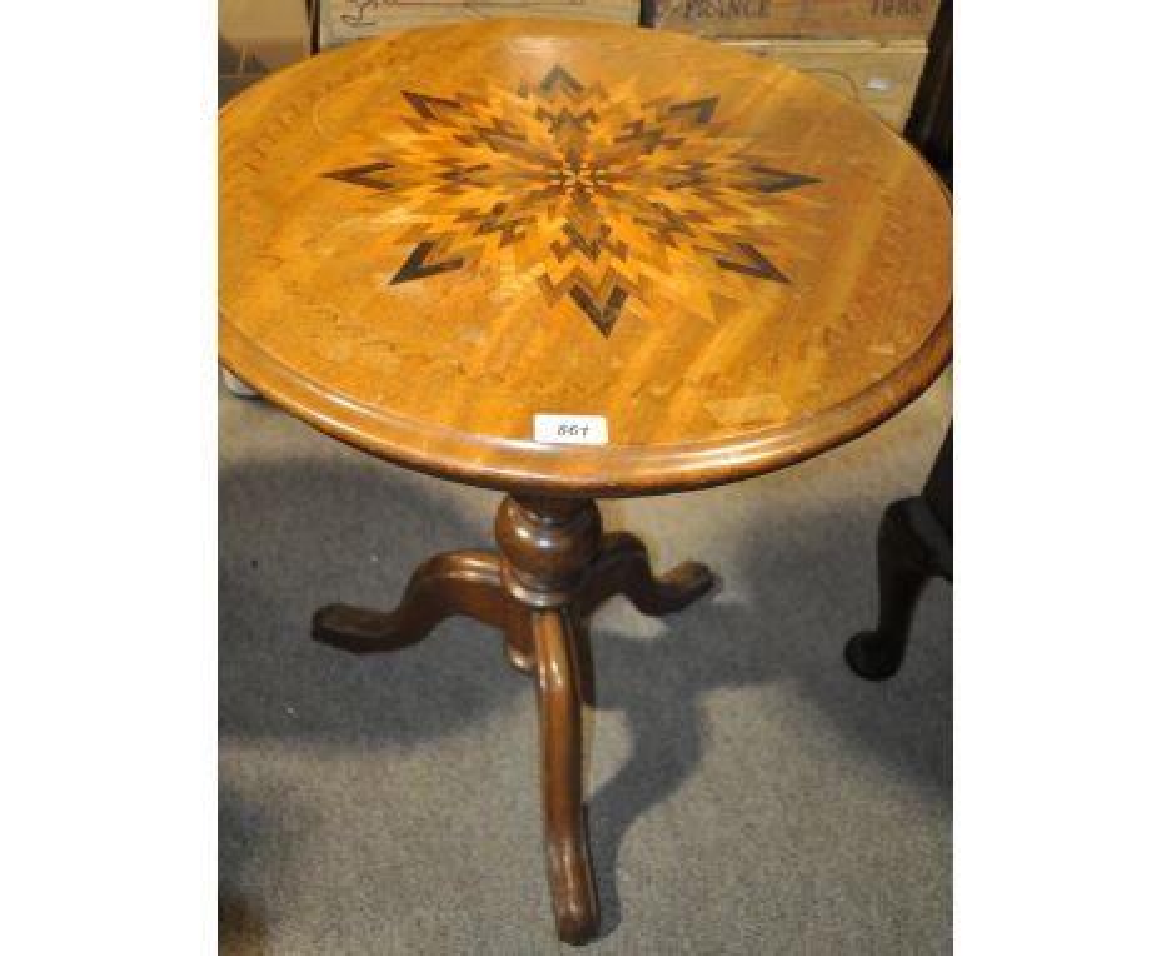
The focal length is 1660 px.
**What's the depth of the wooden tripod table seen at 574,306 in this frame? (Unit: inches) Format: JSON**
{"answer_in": 46.1}

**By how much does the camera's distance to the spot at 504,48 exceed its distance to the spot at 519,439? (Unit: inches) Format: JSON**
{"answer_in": 14.0}

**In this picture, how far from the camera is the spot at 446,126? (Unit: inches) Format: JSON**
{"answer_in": 52.7}

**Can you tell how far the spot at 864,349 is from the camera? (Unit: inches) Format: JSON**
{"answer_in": 45.5}

